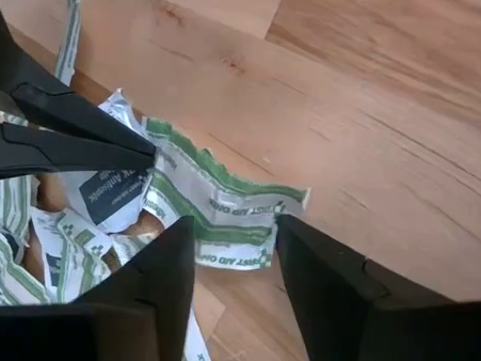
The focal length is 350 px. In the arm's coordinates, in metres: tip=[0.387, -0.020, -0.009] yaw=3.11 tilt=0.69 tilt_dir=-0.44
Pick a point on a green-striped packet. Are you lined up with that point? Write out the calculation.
Green-striped packet: pixel (220, 203)
Going straight down, the gripper lands at: (242, 227)
Error right in the image ≈ -0.006 m
Error up in the image ≈ 0.008 m
Image right, in the arm's axes = (cos(yaw), sin(yaw)) = (cos(3.11), sin(3.11)) = (-1.000, 0.032)
Image up, in the arm's axes = (-sin(yaw), cos(yaw)) = (-0.032, -1.000)
Move = error right × image right + error up × image up = -0.006 × (-1.000, 0.032) + 0.008 × (-0.032, -1.000) = (0.006, -0.008) m
Target = tip + move = (0.387, -0.020) + (0.006, -0.008) = (0.393, -0.028) m
Length of the move = √(0.006² + (-0.008)²) = 0.010 m
Lined up (within 0.02 m)? 0.010 < 0.02, so yes
